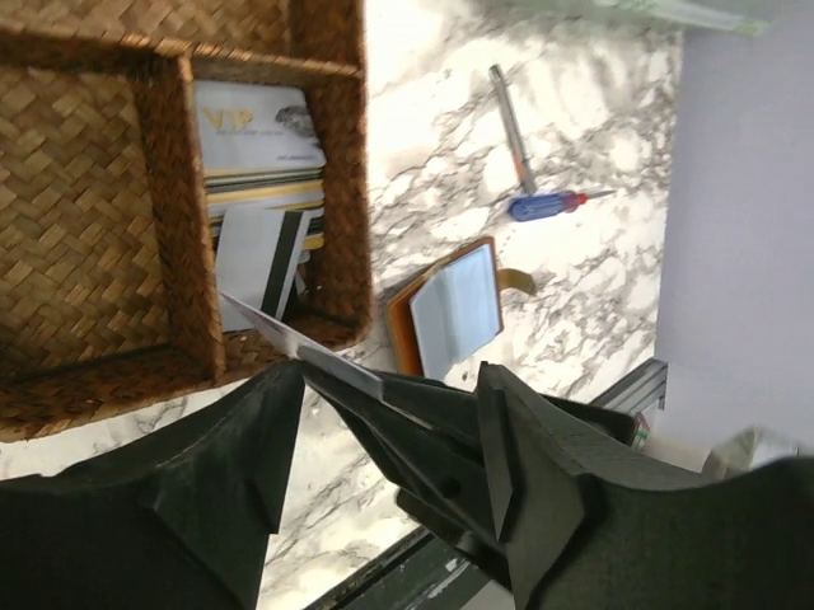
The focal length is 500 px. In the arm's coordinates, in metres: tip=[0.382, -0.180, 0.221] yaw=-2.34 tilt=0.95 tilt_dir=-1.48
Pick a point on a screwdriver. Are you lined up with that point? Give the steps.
Screwdriver: at (527, 209)
Spot straight below the gripper: (210, 305)
Offset right in the picture ≈ 0.326 m
Offset up in the picture ≈ 0.044 m
Picture right, in the arm's axes = (cos(yaw), sin(yaw)) = (cos(-2.34), sin(-2.34)) = (-0.696, -0.718)
Picture up, in the arm's axes = (-sin(yaw), cos(yaw)) = (0.718, -0.696)
Move = offset right × picture right + offset up × picture up = 0.326 × (-0.696, -0.718) + 0.044 × (0.718, -0.696) = (-0.195, -0.265) m
Goal = tip + move = (0.382, -0.180) + (-0.195, -0.265) = (0.187, -0.445) m
Distance to move = √((-0.195)² + (-0.265)²) = 0.329 m
Lined up (within 0.02 m)? 0.329 ≥ 0.02, so no
